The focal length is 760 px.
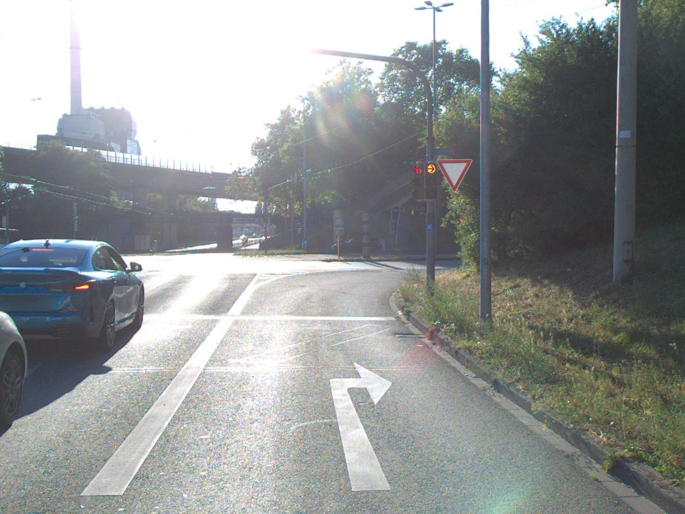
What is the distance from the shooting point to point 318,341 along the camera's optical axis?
11.5 m

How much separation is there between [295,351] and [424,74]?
9442mm

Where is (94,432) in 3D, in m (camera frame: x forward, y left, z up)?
(6.05, 1.94, -1.31)

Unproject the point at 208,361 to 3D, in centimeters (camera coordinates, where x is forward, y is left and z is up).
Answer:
(955, 166, -124)

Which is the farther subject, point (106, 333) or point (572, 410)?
point (106, 333)

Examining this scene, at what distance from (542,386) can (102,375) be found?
4812mm

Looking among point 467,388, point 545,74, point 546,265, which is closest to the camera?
point 467,388

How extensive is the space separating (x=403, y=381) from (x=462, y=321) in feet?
12.1

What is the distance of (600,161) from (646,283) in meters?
6.17

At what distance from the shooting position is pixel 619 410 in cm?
613

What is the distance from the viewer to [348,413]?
686 centimetres

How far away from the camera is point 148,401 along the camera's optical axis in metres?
7.30

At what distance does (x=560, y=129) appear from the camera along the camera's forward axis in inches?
723

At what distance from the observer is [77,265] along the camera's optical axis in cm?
986

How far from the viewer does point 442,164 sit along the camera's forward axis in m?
17.8

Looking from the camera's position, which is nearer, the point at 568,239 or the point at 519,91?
the point at 568,239

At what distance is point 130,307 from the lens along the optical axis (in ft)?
39.0

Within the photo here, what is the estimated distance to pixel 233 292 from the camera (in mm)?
20769

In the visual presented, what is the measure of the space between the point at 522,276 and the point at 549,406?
1157 cm

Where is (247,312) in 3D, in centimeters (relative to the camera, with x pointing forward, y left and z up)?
(1556, 191, -107)

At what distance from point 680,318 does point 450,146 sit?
12.2 meters

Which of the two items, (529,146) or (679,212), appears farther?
(529,146)

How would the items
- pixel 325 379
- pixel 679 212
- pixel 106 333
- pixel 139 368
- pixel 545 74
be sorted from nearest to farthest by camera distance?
pixel 325 379 < pixel 139 368 < pixel 106 333 < pixel 679 212 < pixel 545 74
